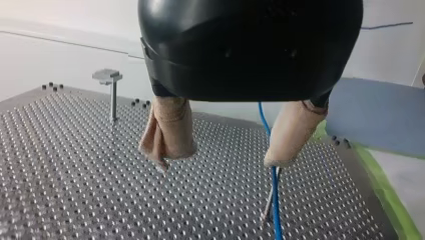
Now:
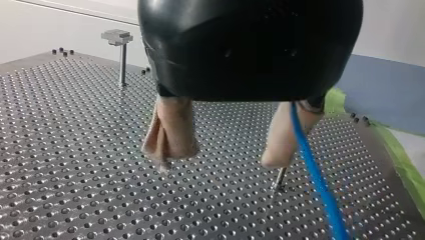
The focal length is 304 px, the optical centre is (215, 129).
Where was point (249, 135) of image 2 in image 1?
[237, 165]
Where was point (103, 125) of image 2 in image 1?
[98, 164]
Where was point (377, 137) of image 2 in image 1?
[357, 159]
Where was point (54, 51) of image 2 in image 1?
[44, 86]
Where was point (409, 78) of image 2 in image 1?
[385, 97]
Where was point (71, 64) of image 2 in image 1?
[62, 100]
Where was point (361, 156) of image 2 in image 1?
[342, 180]
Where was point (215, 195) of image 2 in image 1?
[208, 230]
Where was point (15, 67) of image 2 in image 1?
[7, 107]
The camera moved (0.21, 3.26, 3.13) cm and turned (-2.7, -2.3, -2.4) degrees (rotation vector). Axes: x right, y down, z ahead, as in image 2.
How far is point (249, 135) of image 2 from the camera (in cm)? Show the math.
Match in image 1: (237, 165)
Lens distortion: small
With the camera's turn undone = (237, 165) rotated by (2.7, 2.3, 2.4) degrees = (248, 152)
Shift in y = 152 - 135 = 17 px
Pixels from centre = 152 - 129 = 23 px
Depth = (focal length * move down - pixels from centre * move ahead) / shift = (304 * 3.26 - 23 * 3.13) / 17 = (991.04 - 71.99) / 17 = 919.05 / 17 = 54.1 cm
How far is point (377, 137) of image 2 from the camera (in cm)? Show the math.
Match in image 1: (357, 159)
Lens distortion: small
With the camera's turn undone = (357, 159) rotated by (2.7, 2.3, 2.4) degrees = (370, 151)
Shift in y = 151 - 137 = 14 px
Pixels from centre = 151 - 129 = 22 px
Depth = (focal length * move down - pixels from centre * move ahead) / shift = (304 * 3.26 - 22 * 3.13) / 14 = (991.04 - 68.86) / 14 = 922.18 / 14 = 65.9 cm
